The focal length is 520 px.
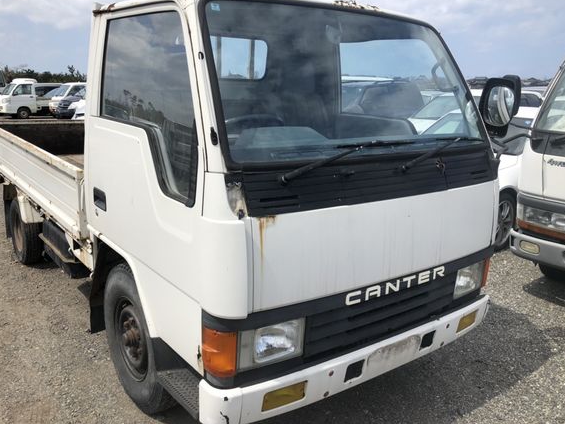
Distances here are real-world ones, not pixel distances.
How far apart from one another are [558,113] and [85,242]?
399 cm

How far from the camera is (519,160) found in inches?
251

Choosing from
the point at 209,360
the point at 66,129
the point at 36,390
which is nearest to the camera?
the point at 209,360

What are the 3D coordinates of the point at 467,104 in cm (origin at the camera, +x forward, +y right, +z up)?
(309, 109, 64)

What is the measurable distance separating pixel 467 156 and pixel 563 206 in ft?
6.16

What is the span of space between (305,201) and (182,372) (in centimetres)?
104

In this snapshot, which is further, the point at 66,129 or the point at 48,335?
the point at 66,129

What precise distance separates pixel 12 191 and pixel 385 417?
4423 mm

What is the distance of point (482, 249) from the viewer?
298 centimetres

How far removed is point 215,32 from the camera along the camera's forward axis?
7.45ft

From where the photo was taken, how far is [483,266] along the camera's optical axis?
3.05 meters

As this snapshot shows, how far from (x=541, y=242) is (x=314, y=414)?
101 inches

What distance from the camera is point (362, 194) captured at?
235 cm

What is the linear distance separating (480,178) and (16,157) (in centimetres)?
413

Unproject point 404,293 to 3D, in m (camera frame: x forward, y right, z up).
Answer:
(2.60, 0.60, -0.40)

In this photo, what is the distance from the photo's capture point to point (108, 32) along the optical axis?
9.85 ft

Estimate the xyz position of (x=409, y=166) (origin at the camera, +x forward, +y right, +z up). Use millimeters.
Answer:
(2494, 605, 217)

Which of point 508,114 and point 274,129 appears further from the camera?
point 508,114

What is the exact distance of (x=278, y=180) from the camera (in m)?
2.12

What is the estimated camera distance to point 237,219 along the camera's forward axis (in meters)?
2.02

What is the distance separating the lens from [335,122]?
262 cm

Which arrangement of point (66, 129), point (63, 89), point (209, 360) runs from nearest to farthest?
point (209, 360) < point (66, 129) < point (63, 89)

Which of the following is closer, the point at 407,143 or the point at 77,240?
the point at 407,143
